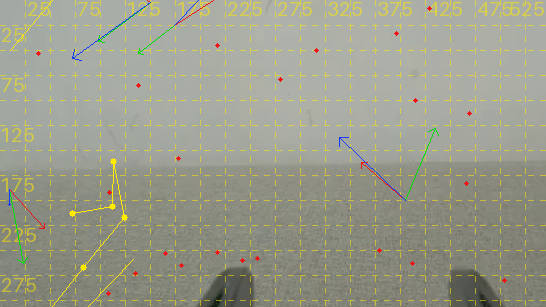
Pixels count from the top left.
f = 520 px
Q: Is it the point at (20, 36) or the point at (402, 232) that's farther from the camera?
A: The point at (20, 36).
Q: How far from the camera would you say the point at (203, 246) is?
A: About 364mm.
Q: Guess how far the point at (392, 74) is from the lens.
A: About 578mm.
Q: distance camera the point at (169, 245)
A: About 373mm.
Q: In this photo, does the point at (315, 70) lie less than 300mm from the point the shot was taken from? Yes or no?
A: No.
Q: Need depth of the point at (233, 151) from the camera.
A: About 670mm.
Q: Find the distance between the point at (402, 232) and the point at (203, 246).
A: About 138mm.
